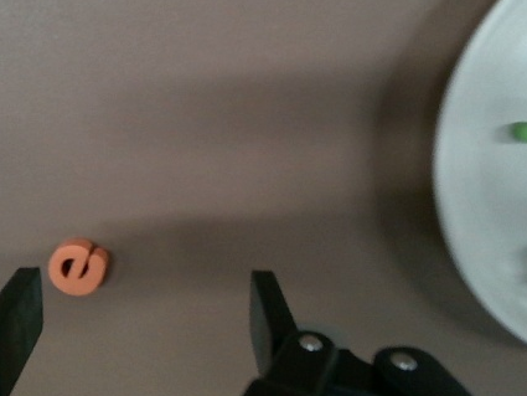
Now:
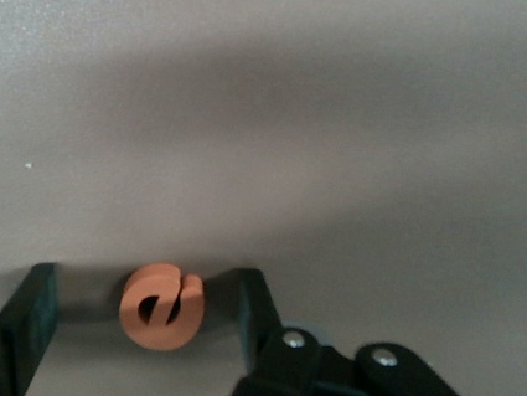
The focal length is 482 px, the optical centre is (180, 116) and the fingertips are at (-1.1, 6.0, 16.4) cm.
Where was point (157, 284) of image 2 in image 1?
[74, 251]
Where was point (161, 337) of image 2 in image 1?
[75, 286]
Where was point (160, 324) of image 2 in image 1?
[75, 278]
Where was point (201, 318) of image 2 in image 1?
[102, 275]
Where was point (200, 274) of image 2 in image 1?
[106, 245]
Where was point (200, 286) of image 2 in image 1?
[104, 253]
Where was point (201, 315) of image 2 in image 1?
[102, 273]
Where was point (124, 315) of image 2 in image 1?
[51, 271]
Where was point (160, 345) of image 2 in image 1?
[74, 292]
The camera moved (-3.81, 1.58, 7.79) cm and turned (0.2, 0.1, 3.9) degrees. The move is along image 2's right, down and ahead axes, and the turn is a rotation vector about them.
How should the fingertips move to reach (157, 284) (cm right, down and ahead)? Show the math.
Match in image 1: (74, 251)
Lens distortion: small
Corrected for the turn = (74, 251) rotated by (-0.2, -0.1, -3.9) degrees = (83, 260)
Shift in x = 83 - 157 = -74 px
Pixels from centre = 83 - 180 = -97 px
Depth = (focal length * move right - pixels from centre * move ahead) / shift = (482 * (-3.81) - (-97) * 7.79) / (-74) = (-1836.42 - (-755.63)) / (-74) = -1080.79 / (-74) = 14.6 cm
Right of the camera = (x - centre x) * depth / focal length = (157 - 180) * 14.6 / 482 = -0.7 cm
Down from the camera = (y - centre y) * depth / focal length = (284 - 116) * 14.6 / 482 = 5.1 cm
From the fingertips = (right, down, depth) - fingertips = (-0.7, 5.1, 14.6) - (-1.1, 6.0, 16.4) = (0.4, -0.9, -1.8) cm
Between the fingers? maybe
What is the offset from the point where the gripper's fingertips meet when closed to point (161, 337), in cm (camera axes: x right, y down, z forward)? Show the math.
Match in image 1: (75, 286)
Lens distortion: small
Corrected for the turn = (75, 286) rotated by (-0.2, -0.1, -3.9) degrees = (86, 295)
Shift in x = 86 - 161 = -75 px
Pixels from centre = 86 - 180 = -94 px
Depth = (focal length * move right - pixels from centre * move ahead) / shift = (482 * (-3.81) - (-94) * 7.79) / (-75) = (-1836.42 - (-732.26)) / (-75) = -1104.16 / (-75) = 14.7 cm
Right of the camera = (x - centre x) * depth / focal length = (161 - 180) * 14.7 / 482 = -0.6 cm
Down from the camera = (y - centre y) * depth / focal length = (337 - 116) * 14.7 / 482 = 6.7 cm
From the fingertips = (right, down, depth) - fingertips = (-0.6, 6.7, 14.7) - (-1.1, 6.0, 16.4) = (0.5, 0.7, -1.7) cm
Between the fingers? yes
